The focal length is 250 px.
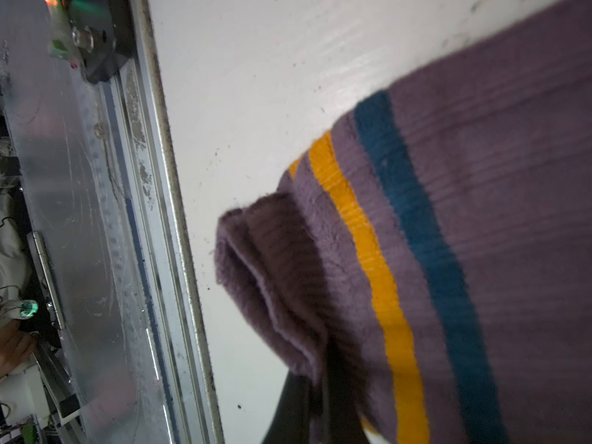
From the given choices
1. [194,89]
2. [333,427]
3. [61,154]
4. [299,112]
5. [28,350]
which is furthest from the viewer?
[28,350]

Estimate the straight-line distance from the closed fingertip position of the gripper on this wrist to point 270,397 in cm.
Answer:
5.7

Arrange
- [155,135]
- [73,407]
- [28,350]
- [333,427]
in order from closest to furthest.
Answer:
[333,427]
[155,135]
[73,407]
[28,350]

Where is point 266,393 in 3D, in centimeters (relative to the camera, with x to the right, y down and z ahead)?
(-1.5, 8.5, 13.6)

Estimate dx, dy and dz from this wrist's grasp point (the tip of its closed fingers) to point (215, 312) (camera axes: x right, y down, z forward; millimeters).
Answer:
(-54, 2, 59)

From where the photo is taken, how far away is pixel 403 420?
7.5cm

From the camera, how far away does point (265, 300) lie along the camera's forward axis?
0.083 meters

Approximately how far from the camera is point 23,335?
63.5cm

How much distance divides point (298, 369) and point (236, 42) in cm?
11.9

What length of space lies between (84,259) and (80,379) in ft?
0.960

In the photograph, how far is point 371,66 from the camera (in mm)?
72

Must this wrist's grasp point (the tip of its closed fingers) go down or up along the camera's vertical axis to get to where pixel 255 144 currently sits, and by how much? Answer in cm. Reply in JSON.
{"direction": "up", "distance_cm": 8.0}

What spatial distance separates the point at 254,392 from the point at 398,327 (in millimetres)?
107

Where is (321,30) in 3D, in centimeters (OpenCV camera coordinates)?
(0.8, -5.9, 8.0)

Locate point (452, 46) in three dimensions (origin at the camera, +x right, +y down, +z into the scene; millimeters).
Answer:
(39, -41, 59)

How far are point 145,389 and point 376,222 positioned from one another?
0.918 feet

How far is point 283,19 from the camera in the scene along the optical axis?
0.088 m

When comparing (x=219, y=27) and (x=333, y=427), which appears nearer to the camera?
(x=333, y=427)

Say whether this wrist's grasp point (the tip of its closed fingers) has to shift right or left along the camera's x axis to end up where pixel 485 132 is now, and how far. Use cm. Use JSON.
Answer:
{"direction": "right", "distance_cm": 3.4}

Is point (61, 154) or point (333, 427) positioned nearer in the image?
point (333, 427)

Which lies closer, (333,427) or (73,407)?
(333,427)

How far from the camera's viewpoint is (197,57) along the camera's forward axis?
4.83 inches

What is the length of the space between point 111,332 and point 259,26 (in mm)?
318

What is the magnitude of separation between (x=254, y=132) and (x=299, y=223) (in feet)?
0.149

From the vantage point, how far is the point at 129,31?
0.149 metres

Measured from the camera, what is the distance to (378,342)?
0.248ft

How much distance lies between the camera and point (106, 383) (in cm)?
34.5
